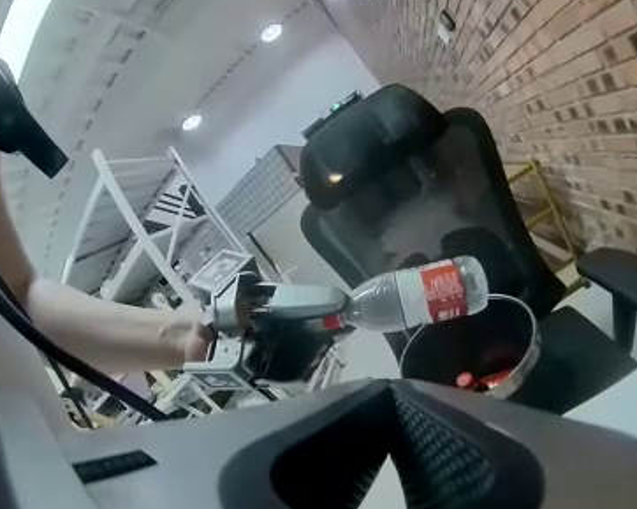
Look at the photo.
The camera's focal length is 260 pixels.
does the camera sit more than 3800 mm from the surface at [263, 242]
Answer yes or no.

No.

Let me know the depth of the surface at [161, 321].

31.9 cm.

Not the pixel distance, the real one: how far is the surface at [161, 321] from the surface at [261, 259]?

282.1 cm.

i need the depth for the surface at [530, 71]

58.2 cm.

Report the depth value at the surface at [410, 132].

50.1 cm.

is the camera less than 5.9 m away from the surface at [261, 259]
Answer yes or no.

Yes.

